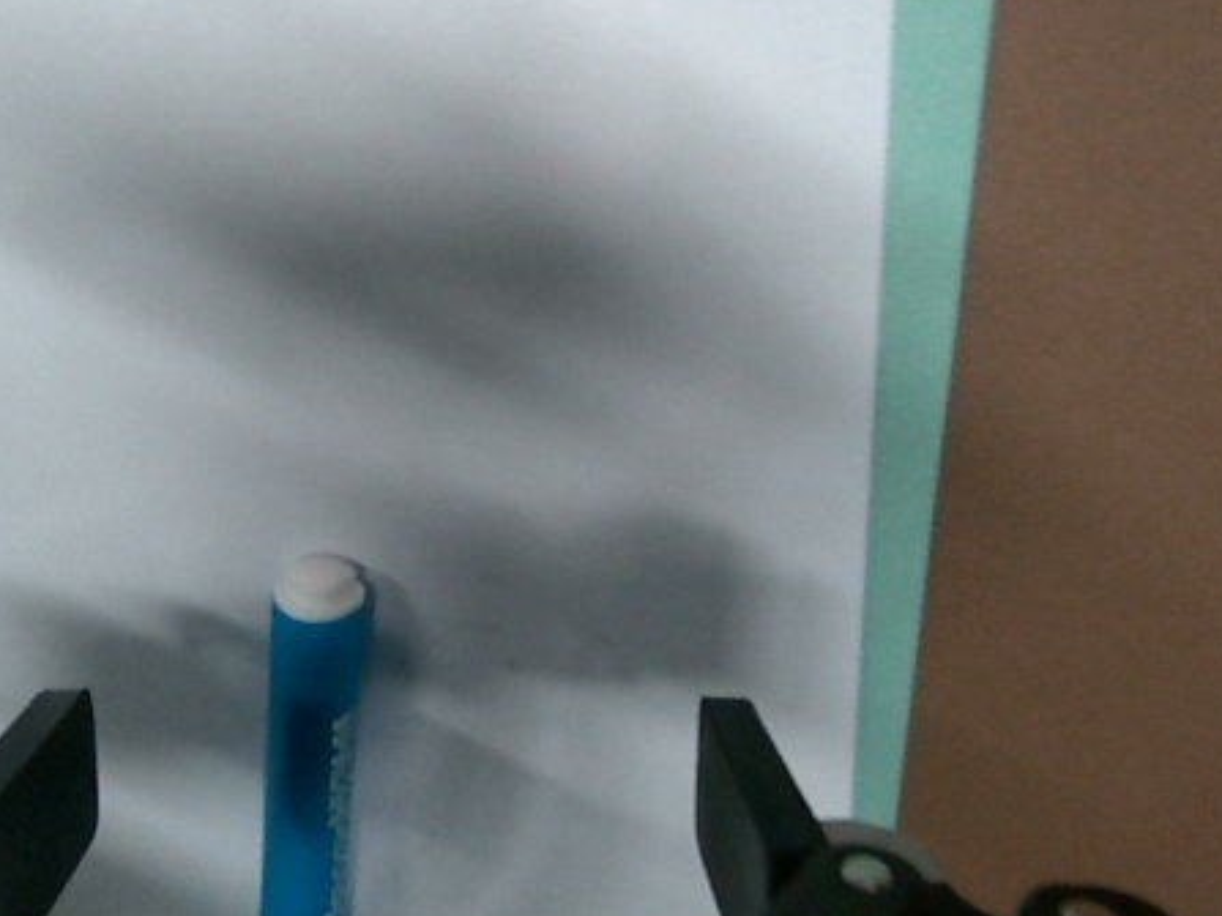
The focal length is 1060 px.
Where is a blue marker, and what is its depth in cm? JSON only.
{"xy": [315, 772], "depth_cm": 18.0}
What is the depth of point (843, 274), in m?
0.17
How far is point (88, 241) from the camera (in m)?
0.17
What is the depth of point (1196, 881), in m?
0.20
